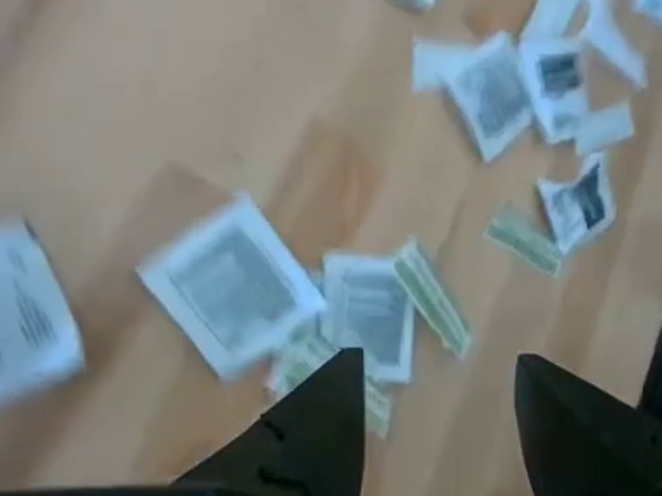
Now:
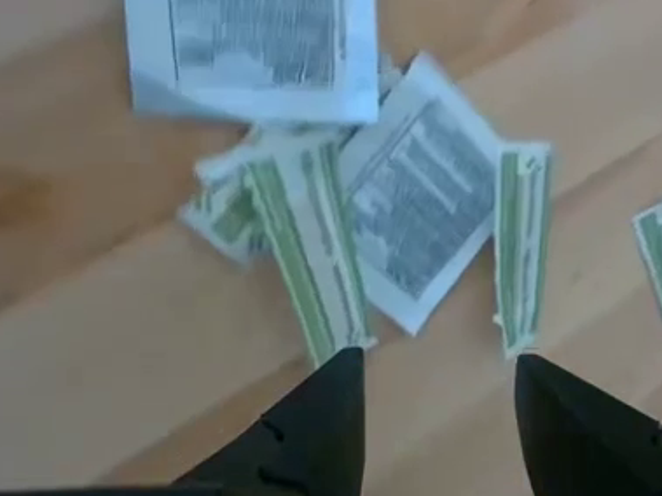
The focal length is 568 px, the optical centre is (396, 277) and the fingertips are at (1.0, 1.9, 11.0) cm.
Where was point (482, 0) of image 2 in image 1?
[336, 205]
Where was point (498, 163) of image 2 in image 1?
[394, 271]
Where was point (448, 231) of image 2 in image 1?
[392, 323]
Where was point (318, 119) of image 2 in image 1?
[300, 323]
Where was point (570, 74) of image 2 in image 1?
[400, 199]
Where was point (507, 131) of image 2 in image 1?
[388, 252]
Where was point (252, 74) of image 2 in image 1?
[260, 327]
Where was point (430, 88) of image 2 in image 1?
[339, 264]
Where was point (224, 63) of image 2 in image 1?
[246, 332]
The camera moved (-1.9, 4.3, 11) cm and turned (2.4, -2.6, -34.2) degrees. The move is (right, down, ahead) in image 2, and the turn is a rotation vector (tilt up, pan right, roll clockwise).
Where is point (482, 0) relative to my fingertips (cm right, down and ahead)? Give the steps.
Match in image 1: (336, 205)
Lens distortion: small
Without the rotation = (336, 205) rotated by (-2.4, 2.6, 34.2) degrees = (404, 214)
Disparity in y = 214 − 0 = 214 px
Pixels from centre = 214 − 277 = -63 px
Depth = (focal length × move down − pixels from centre × move ahead) / disparity = (568 × 4.3 − (-63) × 11) / 214 = (2442.4 − (-693)) / 214 = 3135.4 / 214 = 14.7 cm
Right of the camera = (x − centre x) × depth / focal length = (482 − 396) × 14.7 / 568 = 2.2 cm
Down from the camera = (y − centre y) × depth / focal length = (0 − 277) × 14.7 / 568 = -7.2 cm
From the fingertips = (right, down, depth) − fingertips = (2.2, -7.2, 14.7) − (1.0, 1.9, 11.0) = (1.2, -9.1, 3.7) cm
Between the fingers? no
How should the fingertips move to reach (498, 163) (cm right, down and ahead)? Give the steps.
Match in image 1: (394, 271)
Lens distortion: small
Without the rotation = (394, 271) rotated by (-2.4, 2.6, 34.2) degrees = (415, 301)
Disparity in y = 301 − 163 = 138 px
Pixels from centre = 301 − 277 = 24 px
Depth = (focal length × move down − pixels from centre × move ahead) / disparity = (568 × 4.3 − 24 × 11) / 138 = (2442.4 − 264) / 138 = 2178.4 / 138 = 15.8 cm
Right of the camera = (x − centre x) × depth / focal length = (498 − 396) × 15.8 / 568 = 2.8 cm
Down from the camera = (y − centre y) × depth / focal length = (163 − 277) × 15.8 / 568 = -3.2 cm
From the fingertips = (right, down, depth) − fingertips = (2.8, -3.2, 15.8) − (1.0, 1.9, 11.0) = (1.8, -5.1, 4.8) cm
Between the fingers? no
